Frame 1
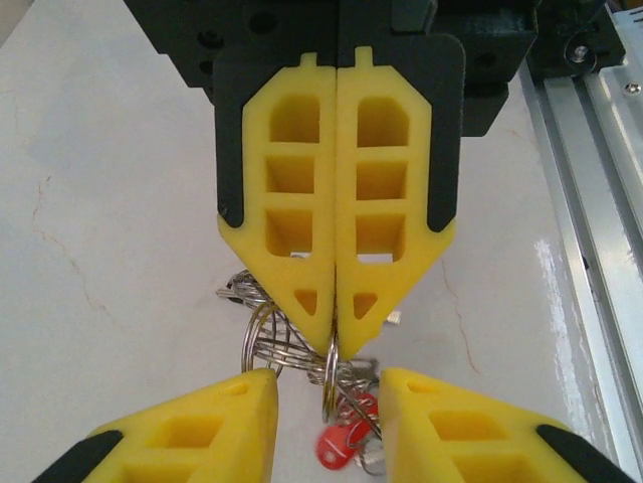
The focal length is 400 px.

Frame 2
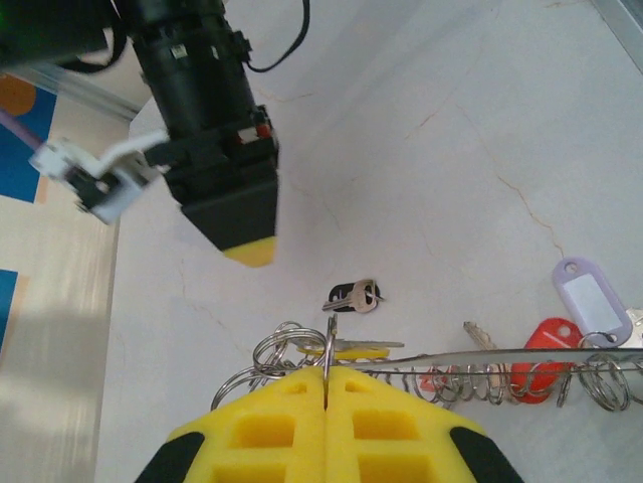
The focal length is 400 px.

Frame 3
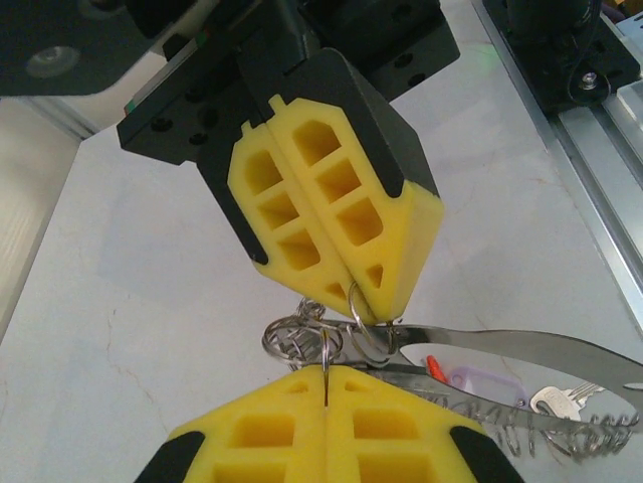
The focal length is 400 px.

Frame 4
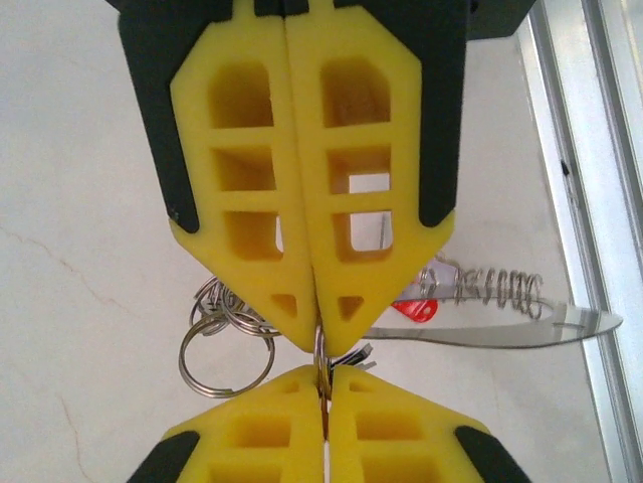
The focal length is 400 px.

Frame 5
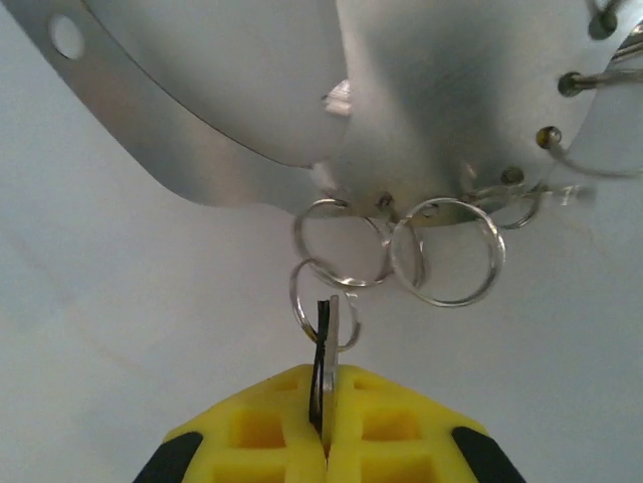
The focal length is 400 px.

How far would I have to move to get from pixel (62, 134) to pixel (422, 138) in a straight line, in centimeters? 11.1 centimetres
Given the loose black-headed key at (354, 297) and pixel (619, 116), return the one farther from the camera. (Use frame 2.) The loose black-headed key at (354, 297)
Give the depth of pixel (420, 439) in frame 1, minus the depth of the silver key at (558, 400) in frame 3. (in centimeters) -16.9 centimetres
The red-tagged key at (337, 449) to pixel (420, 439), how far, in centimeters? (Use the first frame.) 19.0 centimetres
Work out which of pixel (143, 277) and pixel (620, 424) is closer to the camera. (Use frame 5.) Pixel (620, 424)
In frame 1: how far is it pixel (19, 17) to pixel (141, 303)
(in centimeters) 63.4 centimetres
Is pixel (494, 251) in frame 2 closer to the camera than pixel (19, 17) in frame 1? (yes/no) Yes
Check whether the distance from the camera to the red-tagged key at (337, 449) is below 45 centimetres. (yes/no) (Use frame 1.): Yes
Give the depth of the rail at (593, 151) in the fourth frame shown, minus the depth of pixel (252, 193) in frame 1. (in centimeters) 15.6 centimetres
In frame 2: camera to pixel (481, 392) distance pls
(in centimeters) 22.5 centimetres
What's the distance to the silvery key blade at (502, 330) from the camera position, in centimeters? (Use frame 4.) 25.4 centimetres
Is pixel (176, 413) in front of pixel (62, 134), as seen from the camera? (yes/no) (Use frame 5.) No
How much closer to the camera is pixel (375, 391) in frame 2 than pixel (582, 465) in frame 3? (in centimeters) 13.6 centimetres
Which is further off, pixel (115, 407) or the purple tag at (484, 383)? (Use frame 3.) Pixel (115, 407)
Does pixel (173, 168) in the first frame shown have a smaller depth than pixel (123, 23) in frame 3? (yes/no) No
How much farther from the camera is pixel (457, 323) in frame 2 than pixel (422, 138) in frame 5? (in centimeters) 16.0 centimetres
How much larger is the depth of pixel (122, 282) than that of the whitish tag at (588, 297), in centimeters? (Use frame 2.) 43.6 centimetres
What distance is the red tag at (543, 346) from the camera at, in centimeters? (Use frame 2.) 20.6 centimetres
